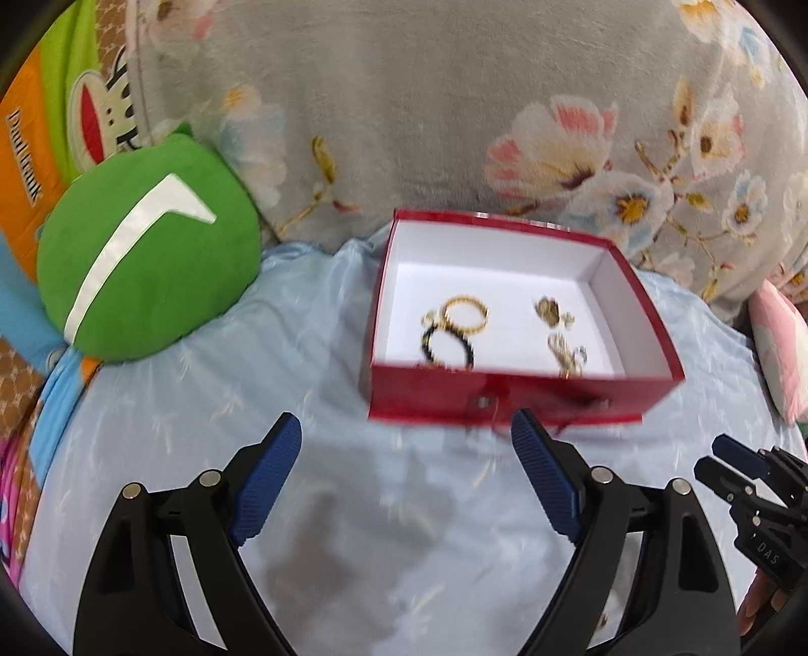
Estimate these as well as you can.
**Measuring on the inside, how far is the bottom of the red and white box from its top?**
9.1 centimetres.

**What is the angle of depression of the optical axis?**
44 deg.

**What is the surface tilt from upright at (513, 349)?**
84 deg.

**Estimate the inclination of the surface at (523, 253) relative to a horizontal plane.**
85 deg.

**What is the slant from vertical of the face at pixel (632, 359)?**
3 deg.

